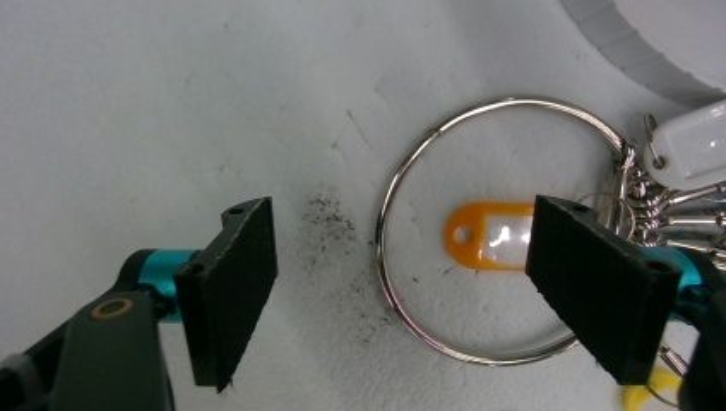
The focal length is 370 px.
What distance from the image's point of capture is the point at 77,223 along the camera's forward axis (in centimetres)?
11.2

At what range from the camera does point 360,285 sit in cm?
12.1

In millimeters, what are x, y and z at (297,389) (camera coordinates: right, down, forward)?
(-22, 61, 124)

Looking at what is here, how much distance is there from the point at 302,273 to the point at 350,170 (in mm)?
36

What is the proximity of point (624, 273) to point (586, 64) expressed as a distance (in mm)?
81

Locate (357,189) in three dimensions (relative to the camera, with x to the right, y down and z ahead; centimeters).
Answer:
(-0.1, -0.5, 11.6)

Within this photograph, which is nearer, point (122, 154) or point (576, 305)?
point (576, 305)

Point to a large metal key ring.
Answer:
(380, 238)

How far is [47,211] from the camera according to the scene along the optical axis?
11.1 centimetres

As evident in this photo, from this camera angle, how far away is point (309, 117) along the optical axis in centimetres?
11.2

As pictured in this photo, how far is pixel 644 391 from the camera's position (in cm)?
12.8

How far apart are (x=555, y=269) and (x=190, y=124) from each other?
10.5cm

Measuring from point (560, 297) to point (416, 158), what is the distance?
56 mm

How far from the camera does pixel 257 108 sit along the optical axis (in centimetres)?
11.1

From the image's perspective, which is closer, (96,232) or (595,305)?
(595,305)

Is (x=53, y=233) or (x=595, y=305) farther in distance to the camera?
(x=53, y=233)

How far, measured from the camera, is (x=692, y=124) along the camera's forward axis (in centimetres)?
10.4

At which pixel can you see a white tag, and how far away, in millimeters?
[694,146], 105 millimeters

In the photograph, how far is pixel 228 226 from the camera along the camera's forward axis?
76 mm
